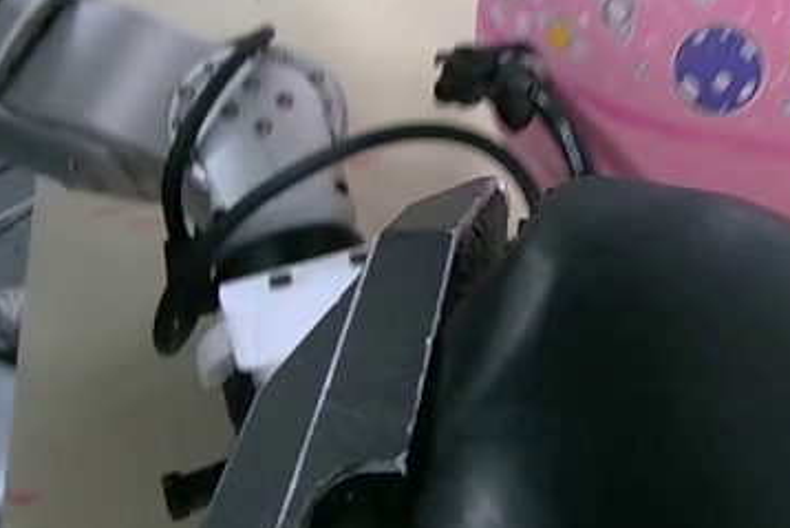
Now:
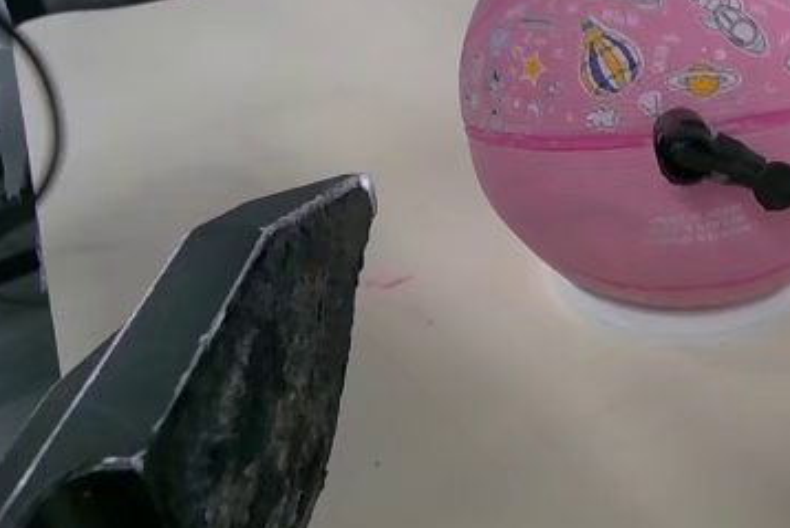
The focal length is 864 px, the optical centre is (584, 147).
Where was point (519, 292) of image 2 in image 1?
hidden
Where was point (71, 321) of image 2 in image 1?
hidden
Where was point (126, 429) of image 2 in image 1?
on the gripper
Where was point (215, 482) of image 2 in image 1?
on the gripper
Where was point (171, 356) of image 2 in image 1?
on the gripper
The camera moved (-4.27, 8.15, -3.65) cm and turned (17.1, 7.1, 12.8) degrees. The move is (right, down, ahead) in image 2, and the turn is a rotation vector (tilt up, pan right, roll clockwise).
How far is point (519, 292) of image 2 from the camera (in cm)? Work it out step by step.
Same point in image 1: hidden, so can't triangulate
Depth by eye: about 37.4 cm
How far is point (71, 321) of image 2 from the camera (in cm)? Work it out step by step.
Same point in image 1: hidden, so can't triangulate
Depth by eye: about 36.4 cm
